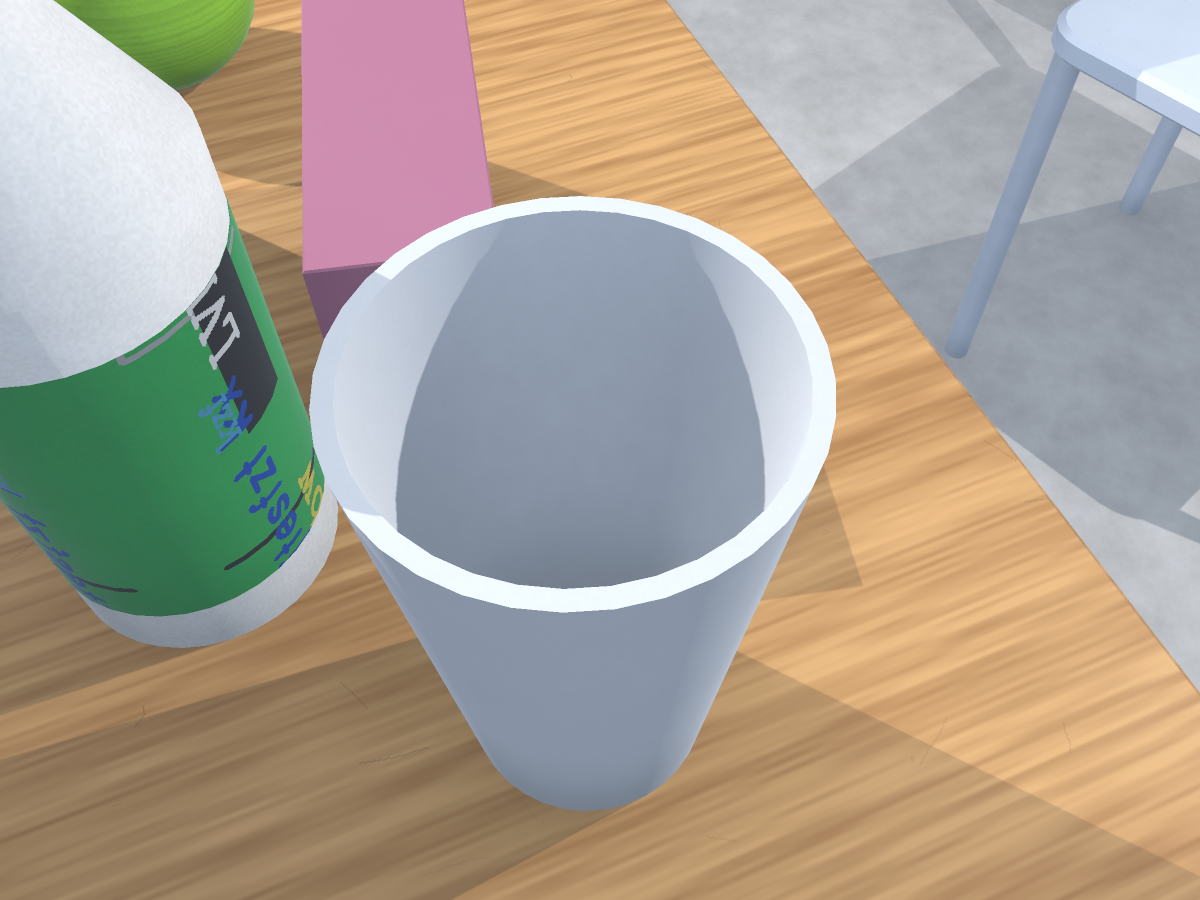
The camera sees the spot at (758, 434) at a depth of seventeen centimetres.
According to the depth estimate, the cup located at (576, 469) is twenty-one centimetres from the camera.
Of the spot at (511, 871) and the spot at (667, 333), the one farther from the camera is the spot at (511, 871).
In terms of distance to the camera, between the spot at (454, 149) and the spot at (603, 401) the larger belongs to the spot at (454, 149).
